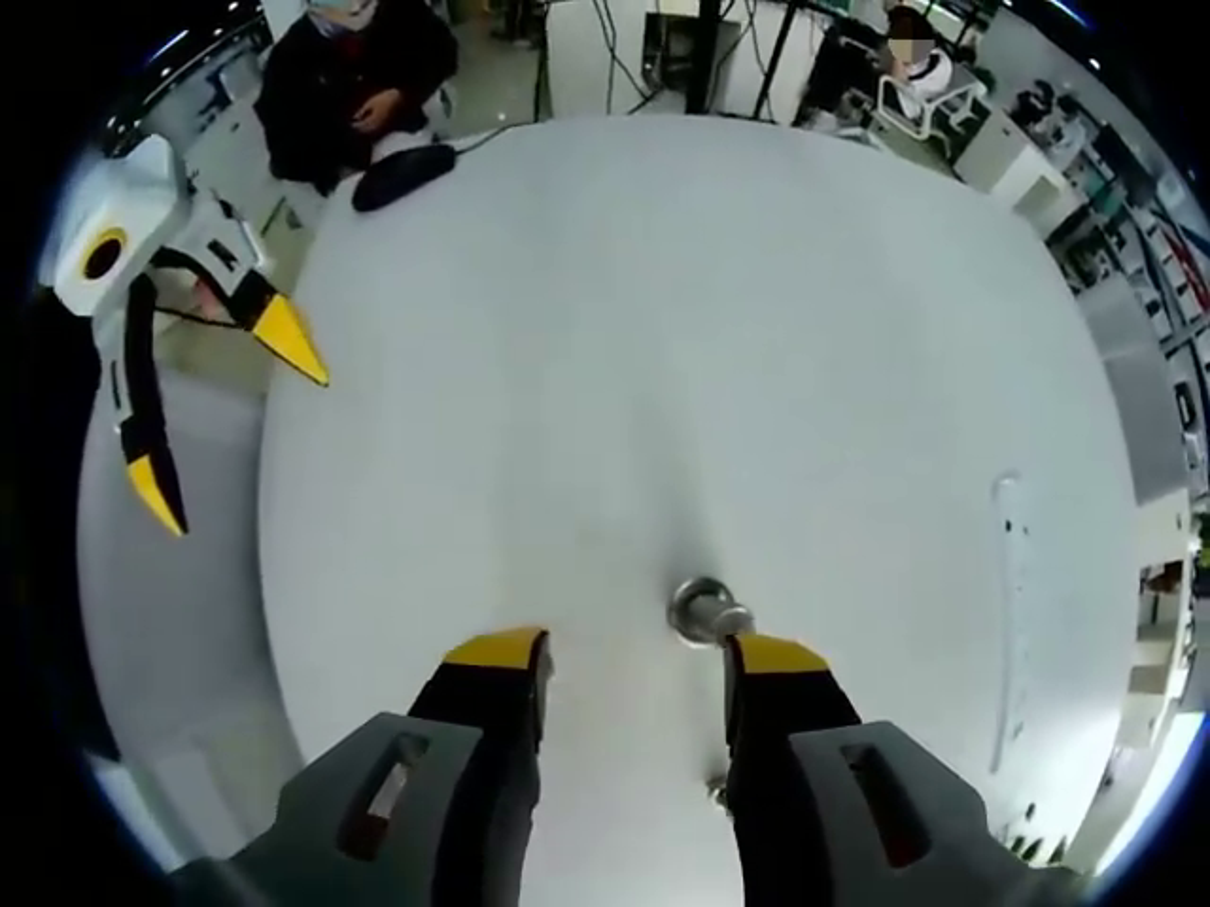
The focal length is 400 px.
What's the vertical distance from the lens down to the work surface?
about 213 mm
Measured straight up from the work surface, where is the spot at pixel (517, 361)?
about 0 mm
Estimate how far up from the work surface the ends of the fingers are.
about 76 mm
